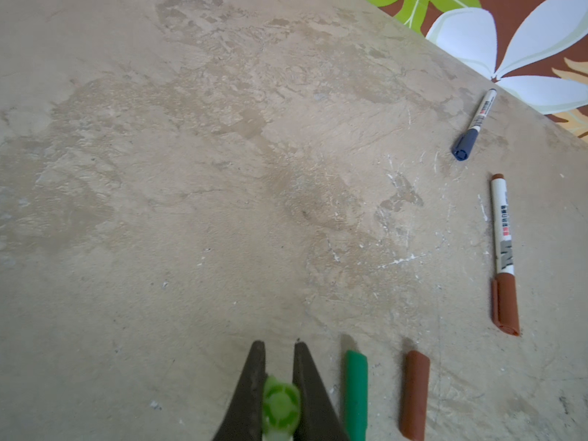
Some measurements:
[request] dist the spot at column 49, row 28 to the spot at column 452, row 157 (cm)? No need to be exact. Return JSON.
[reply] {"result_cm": 36}
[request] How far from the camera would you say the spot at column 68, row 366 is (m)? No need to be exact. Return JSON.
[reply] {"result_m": 0.11}
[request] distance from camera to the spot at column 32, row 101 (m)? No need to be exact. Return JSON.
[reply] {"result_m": 0.15}
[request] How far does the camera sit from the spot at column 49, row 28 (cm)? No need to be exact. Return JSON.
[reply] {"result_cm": 17}
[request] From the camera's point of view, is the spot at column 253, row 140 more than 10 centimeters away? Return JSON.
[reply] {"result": true}
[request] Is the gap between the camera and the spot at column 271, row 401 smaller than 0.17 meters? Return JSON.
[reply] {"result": true}
